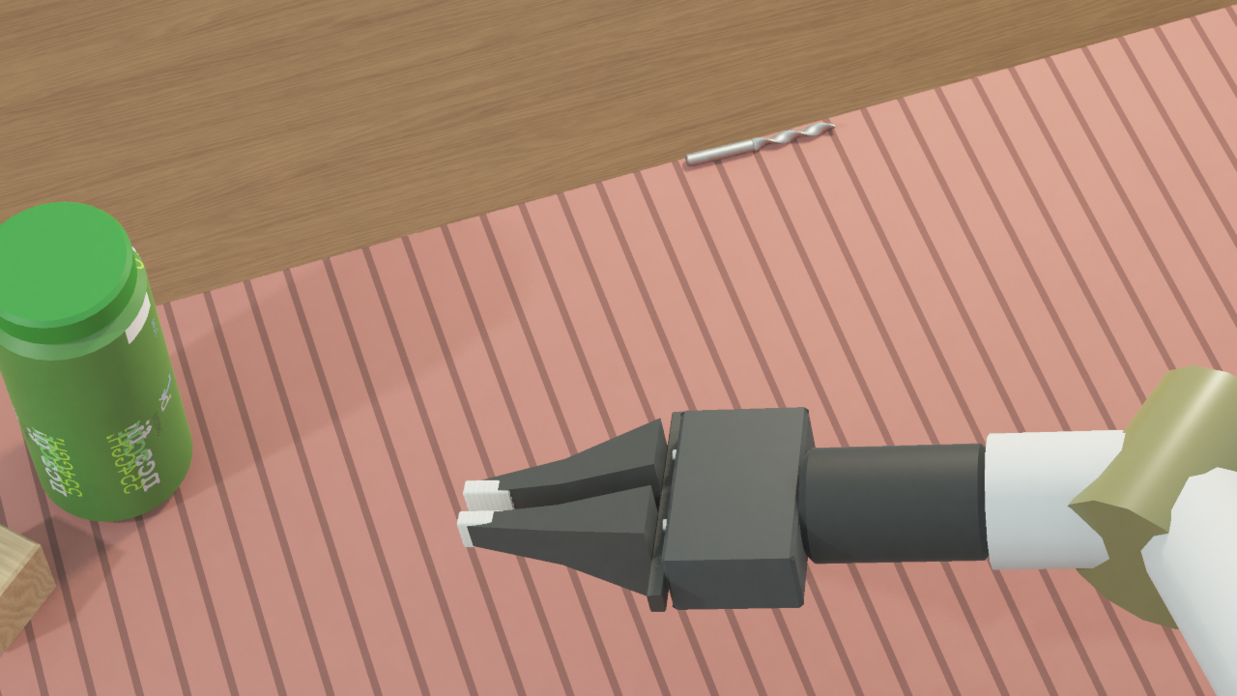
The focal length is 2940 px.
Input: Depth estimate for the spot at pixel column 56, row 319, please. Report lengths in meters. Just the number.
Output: 1.14
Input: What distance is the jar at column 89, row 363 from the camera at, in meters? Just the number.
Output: 1.16
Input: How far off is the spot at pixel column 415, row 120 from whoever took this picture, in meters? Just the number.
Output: 2.38
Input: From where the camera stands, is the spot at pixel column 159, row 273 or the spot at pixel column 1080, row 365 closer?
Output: spot at pixel column 1080, row 365
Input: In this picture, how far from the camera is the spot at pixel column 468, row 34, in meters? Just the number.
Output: 2.43
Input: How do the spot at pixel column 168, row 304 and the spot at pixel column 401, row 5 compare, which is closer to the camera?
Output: spot at pixel column 168, row 304
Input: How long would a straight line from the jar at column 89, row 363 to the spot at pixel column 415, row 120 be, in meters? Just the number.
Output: 1.24
